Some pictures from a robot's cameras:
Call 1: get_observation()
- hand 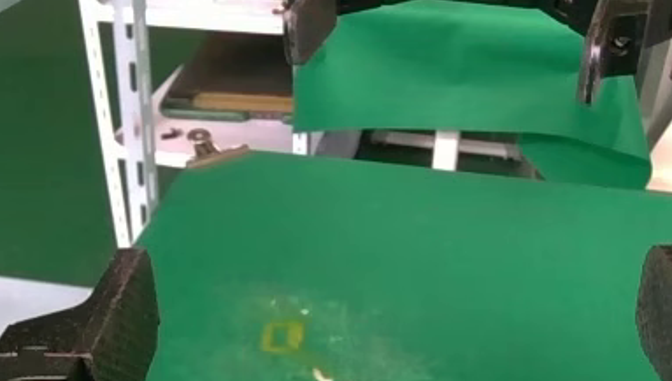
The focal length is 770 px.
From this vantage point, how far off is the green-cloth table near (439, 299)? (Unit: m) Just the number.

0.63

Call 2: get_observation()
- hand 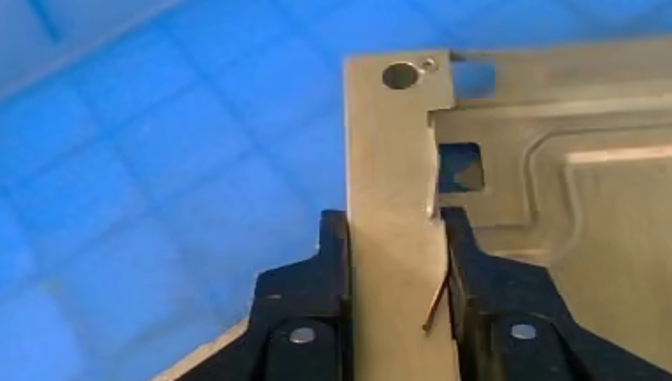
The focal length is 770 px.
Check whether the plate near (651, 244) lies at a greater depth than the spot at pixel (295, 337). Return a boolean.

true

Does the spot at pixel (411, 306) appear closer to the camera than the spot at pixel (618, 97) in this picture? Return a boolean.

true

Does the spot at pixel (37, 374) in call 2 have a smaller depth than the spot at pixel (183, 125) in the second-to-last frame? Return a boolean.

true

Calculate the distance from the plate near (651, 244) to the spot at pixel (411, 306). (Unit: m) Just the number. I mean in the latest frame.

0.08

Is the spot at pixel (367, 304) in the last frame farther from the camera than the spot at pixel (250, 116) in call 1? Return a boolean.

false

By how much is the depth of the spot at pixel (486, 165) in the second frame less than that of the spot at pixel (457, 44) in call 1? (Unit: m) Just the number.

1.14

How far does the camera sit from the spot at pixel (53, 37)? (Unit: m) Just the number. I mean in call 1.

3.05

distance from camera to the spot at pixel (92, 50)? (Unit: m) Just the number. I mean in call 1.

1.60

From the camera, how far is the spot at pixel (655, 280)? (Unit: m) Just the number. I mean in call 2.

0.19

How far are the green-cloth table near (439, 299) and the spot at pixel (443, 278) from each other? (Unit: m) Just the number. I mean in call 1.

0.03

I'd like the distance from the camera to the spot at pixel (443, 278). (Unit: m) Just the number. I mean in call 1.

0.65

